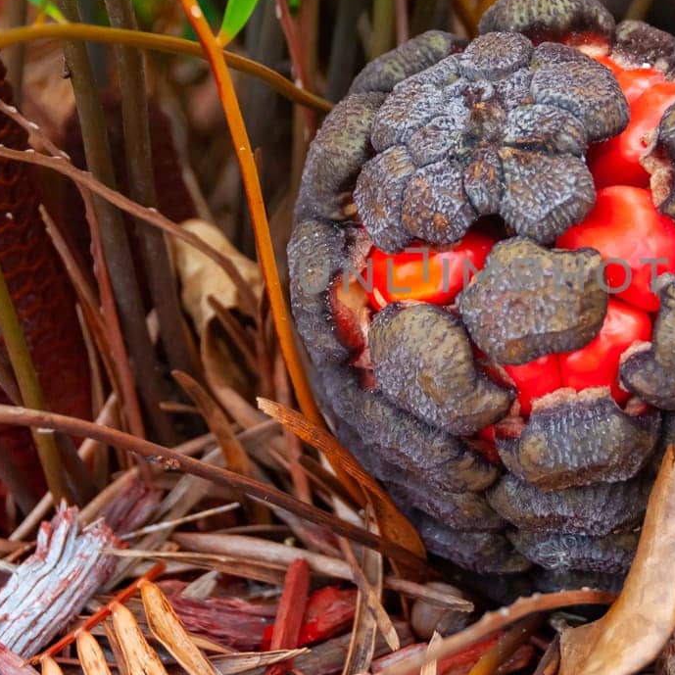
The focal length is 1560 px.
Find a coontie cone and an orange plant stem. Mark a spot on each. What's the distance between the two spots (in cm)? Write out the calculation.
Coontie cone: pixel (570, 287), depth ≈ 30.3 cm
Orange plant stem: pixel (230, 115), depth ≈ 32.7 cm
Difference in the image plane ≈ 7.9 cm
Depth difference = 32.7 − 30.3 = 2.4 cm
Straight-line distance = √(difference in the image plane² + depth difference²) = √(7.9² + 2.4²) = 8.3 cm
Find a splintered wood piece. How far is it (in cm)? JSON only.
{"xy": [16, 627], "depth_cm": 35.5}
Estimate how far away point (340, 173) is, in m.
0.34
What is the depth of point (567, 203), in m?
0.31
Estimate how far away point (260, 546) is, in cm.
38.5
